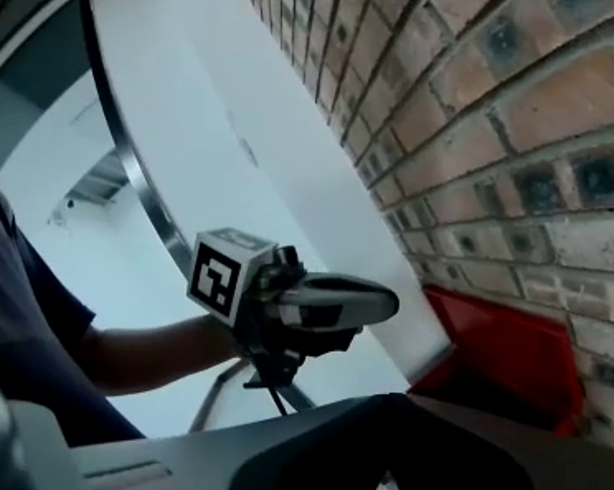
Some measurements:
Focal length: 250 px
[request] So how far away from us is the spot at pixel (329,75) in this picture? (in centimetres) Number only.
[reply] 43.9
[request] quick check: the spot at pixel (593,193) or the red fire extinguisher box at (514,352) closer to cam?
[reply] spot at pixel (593,193)
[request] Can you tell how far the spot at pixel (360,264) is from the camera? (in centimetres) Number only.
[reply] 61.3
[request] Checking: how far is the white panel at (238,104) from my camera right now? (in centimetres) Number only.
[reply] 61.7
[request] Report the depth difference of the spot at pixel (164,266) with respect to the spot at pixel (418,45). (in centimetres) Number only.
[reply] 343.5
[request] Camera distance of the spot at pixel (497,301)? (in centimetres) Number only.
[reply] 29.9
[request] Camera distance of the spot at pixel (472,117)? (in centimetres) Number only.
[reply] 19.5
